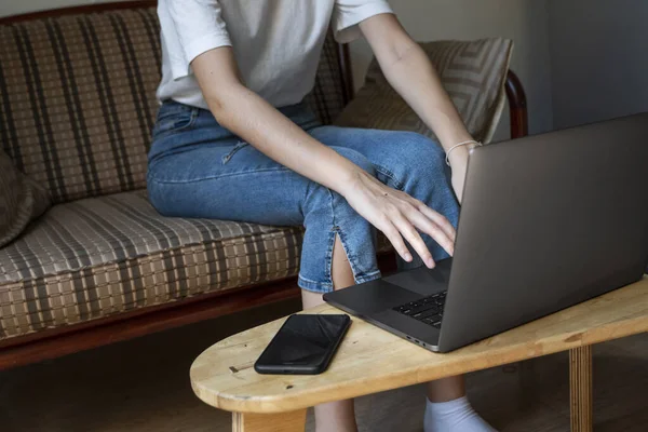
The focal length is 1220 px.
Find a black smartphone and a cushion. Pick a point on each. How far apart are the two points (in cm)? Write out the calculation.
Black smartphone: at (304, 345), depth ≈ 151.6 cm
Cushion: at (460, 82), depth ≈ 252.2 cm
Difference in the image plane ≈ 53.3 cm
Depth difference = 252.2 − 151.6 = 100.6 cm
Distance = √(difference in the image plane² + depth difference²) = √(53.3² + 100.6²) = 113.8 cm
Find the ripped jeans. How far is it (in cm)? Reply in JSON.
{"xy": [286, 194], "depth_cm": 197.8}
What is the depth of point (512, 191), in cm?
144.4
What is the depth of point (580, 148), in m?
1.488
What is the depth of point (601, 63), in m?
3.198
